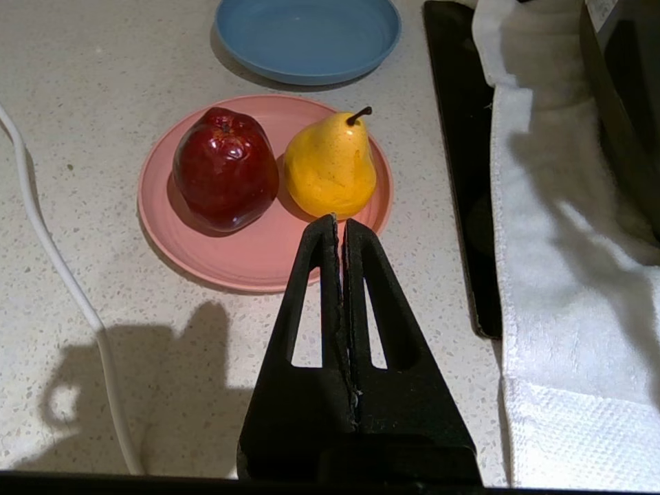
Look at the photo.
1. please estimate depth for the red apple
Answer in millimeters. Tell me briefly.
291 millimeters from the camera.
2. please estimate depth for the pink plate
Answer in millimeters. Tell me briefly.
335 millimeters from the camera.
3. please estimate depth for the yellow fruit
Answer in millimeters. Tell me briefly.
306 millimeters from the camera.
